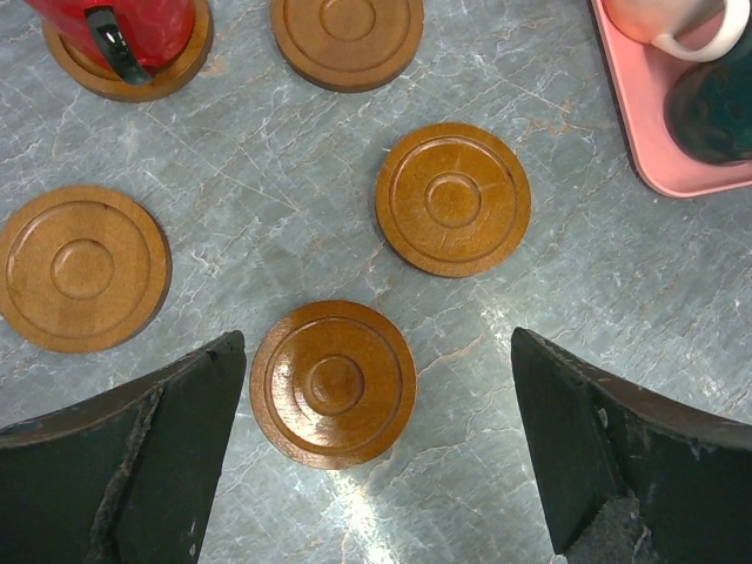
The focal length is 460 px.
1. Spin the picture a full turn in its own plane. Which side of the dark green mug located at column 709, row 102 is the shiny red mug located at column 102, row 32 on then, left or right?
left
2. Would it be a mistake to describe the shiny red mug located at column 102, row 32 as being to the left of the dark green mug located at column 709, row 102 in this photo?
no
